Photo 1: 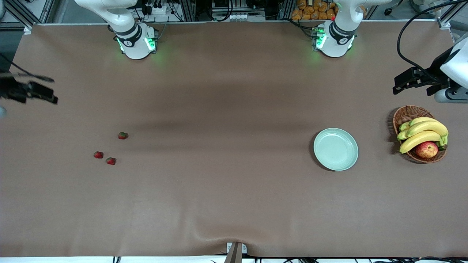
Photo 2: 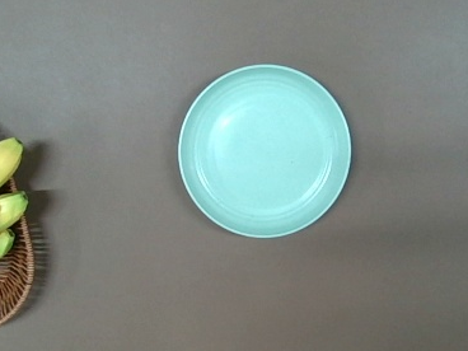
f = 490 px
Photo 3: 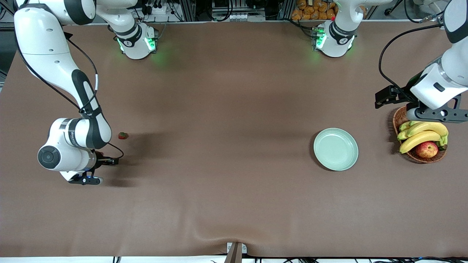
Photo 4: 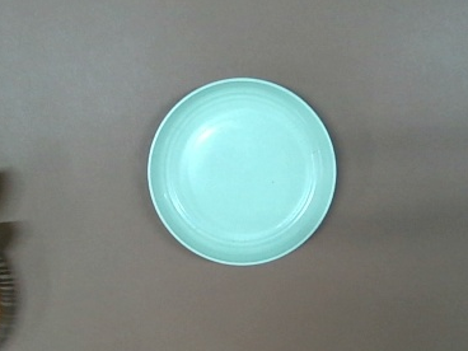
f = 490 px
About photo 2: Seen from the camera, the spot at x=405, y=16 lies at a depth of 57.8cm.
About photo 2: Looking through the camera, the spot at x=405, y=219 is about 60.7cm away.
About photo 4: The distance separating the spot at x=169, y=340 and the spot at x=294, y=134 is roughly 28.3cm.
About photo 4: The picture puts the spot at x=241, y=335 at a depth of 57.5cm.
